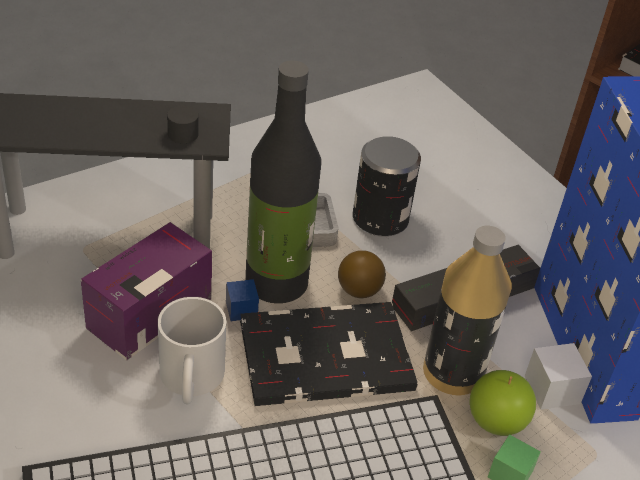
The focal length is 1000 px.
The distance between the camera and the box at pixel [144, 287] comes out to 1068 millimeters.
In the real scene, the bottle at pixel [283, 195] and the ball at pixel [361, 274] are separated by 154 millimeters, point to point.
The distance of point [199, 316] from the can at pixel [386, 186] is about 292 millimeters.
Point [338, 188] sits 1343 millimeters from the camera.
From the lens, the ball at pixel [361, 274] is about 1157 millimeters away.
